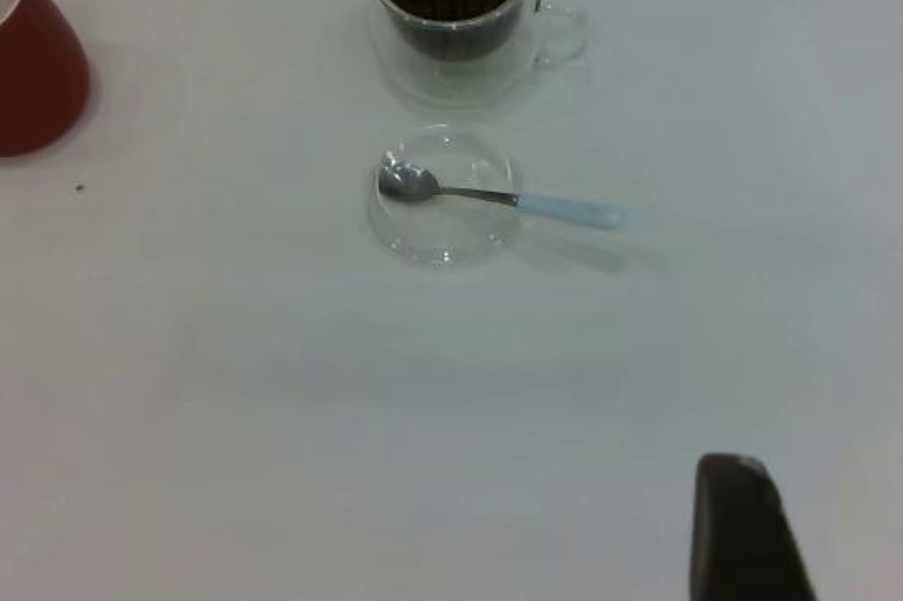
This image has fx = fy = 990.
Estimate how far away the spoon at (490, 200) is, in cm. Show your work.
True size ≈ 13.2 cm
Edge pixels: (379, 174), (612, 229)
Apparent size = √((612 - 379)² + (229 - 174)²) = 239 px
Depth = focal length × true size / apparent size = 990 × 13.2 / 239 = 54.7 cm
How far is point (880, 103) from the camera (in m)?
0.58
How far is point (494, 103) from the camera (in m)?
0.58
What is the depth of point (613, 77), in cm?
59.1
